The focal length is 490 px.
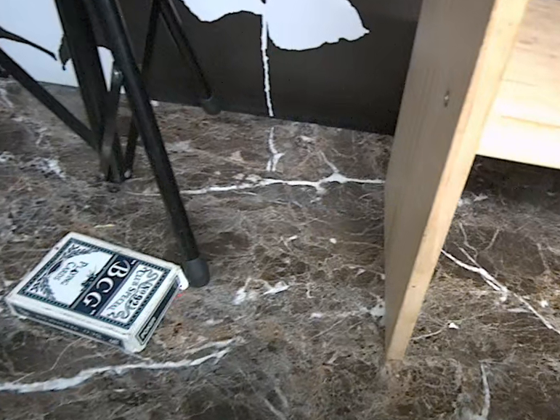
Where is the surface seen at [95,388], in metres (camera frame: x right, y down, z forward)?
(-0.116, 0.113, 0.376)

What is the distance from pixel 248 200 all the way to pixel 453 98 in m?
0.29

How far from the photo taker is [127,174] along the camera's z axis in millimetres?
514

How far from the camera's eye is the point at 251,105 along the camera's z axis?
61.0 cm

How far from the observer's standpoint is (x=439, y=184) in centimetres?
25.1

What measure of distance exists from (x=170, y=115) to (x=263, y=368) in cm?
30.5

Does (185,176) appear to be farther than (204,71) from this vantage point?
No

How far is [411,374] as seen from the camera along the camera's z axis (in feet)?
1.22

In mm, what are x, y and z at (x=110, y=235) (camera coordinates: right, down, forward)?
(-132, 21, 470)

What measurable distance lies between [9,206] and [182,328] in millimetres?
186

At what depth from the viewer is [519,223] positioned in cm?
48.7

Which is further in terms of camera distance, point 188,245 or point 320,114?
point 320,114

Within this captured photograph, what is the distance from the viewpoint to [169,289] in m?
0.42

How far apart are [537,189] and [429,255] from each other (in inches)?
12.55

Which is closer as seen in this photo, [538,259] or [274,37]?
[538,259]

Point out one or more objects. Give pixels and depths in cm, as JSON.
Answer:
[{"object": "patterned card box", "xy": [94, 291], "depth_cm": 41.1}]

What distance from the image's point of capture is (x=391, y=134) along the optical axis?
0.60 m

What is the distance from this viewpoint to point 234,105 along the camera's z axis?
606 mm
